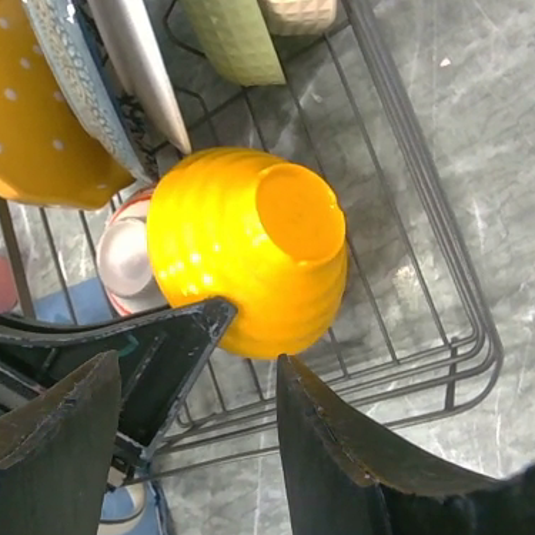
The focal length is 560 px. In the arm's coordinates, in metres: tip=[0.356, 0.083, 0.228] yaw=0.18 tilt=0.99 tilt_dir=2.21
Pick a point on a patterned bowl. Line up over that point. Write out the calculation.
Patterned bowl: pixel (247, 227)
Going straight down, the gripper lands at: (422, 321)
Offset right in the picture ~ -0.048 m
Offset up in the picture ~ 0.048 m
Picture right, in the arm's axes = (cos(yaw), sin(yaw)) = (cos(0.18), sin(0.18)) = (0.984, 0.179)
Picture up, in the arm's axes = (-sin(yaw), cos(yaw)) = (-0.179, 0.984)
Move = offset right * picture right + offset up * picture up = -0.048 * (0.984, 0.179) + 0.048 * (-0.179, 0.984) = (-0.056, 0.039) m
New position = tip + move = (0.356, 0.083) + (-0.056, 0.039) = (0.300, 0.122) m
Length of the move = sqrt((-0.056)**2 + 0.039**2) = 0.068 m
Lined up before moving (within 0.02 m)? 0.068 >= 0.02, so no
